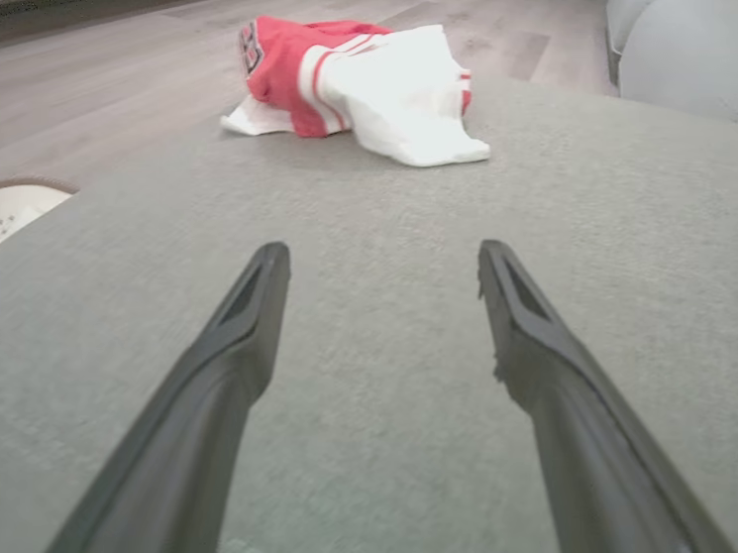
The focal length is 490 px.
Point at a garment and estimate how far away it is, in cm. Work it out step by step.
Pixel: (369, 80)
Opposite edges: (248, 86), (468, 98)
Apparent span = √((468 − 248)² + (98 − 86)²) = 220 px
True span ≈ 15.1 cm
Distance from the camera = focal length × true span ÷ apparent span = 490 × 15.1 ÷ 220 = 33.6 cm
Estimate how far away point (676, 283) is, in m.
0.22
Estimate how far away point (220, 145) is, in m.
0.32
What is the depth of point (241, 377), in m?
0.08
